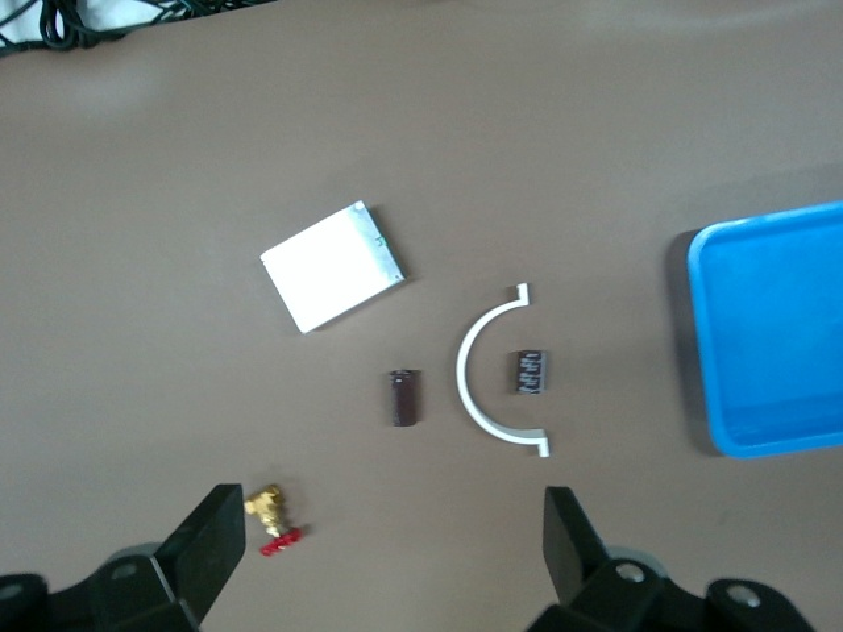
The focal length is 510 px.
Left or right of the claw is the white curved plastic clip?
right
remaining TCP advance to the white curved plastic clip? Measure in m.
0.414
